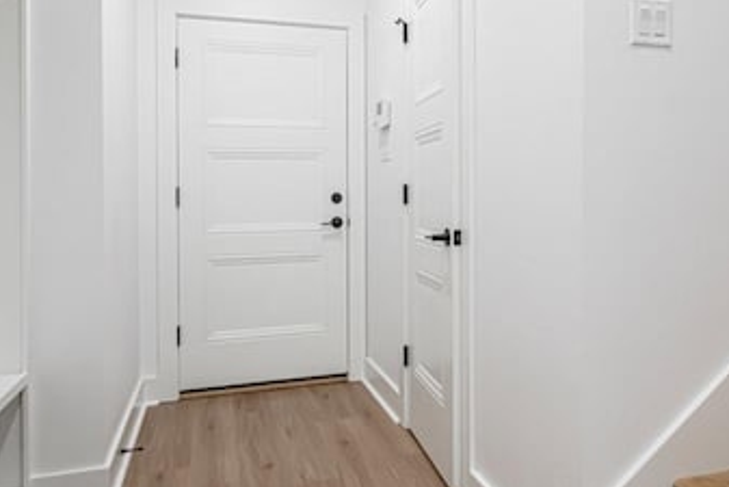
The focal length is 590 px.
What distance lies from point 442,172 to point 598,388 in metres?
1.05

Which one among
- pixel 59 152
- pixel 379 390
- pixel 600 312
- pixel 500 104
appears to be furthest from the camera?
pixel 379 390

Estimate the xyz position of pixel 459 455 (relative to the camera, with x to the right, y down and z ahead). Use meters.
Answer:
(0.35, 0.74, 2.12)

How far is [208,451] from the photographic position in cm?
266

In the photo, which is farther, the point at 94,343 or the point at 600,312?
the point at 94,343

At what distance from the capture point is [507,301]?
1732 millimetres

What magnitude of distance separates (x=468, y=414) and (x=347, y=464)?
2.12 ft

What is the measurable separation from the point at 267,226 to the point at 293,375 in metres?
0.86

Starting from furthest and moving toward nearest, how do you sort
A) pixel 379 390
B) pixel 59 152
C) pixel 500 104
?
pixel 379 390
pixel 59 152
pixel 500 104

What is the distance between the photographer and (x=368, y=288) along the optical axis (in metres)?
3.47

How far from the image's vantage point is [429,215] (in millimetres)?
2360

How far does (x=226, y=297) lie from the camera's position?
338cm

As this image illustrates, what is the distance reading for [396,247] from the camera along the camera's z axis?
9.46 feet

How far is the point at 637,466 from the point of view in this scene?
4.53 feet

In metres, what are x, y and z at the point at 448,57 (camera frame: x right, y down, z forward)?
(0.31, -0.67, 2.05)

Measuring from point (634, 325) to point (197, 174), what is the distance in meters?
2.52

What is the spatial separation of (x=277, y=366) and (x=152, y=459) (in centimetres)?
95

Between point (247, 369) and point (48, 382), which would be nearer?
point (48, 382)

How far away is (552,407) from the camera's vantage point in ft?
4.89

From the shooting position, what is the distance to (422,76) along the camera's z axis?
2.39 m

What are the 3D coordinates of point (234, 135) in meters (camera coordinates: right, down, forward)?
(-0.69, -0.60, 3.31)

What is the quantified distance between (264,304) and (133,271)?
0.73 metres

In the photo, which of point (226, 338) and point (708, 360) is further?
point (226, 338)
